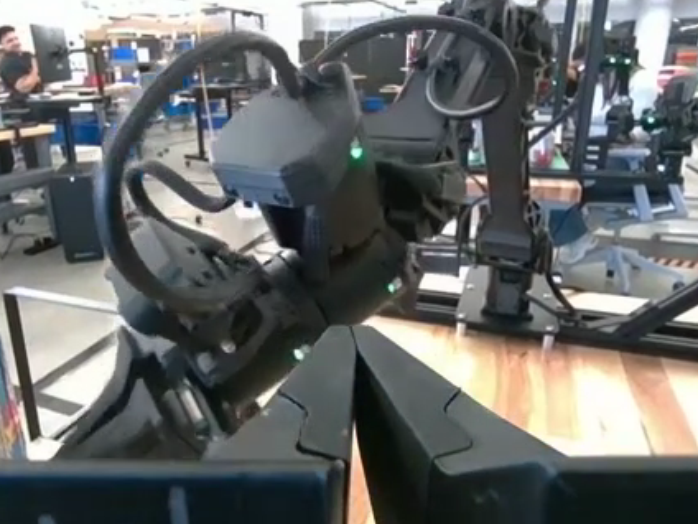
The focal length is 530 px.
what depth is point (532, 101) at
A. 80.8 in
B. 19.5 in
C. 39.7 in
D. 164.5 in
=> B
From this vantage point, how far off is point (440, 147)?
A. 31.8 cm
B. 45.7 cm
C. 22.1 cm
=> A
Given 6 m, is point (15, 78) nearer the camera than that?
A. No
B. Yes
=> B
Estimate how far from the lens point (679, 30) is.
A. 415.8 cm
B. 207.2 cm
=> A
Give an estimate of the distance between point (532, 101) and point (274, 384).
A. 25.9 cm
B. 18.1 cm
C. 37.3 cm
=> C
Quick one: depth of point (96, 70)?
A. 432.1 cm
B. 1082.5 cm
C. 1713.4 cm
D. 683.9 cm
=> A
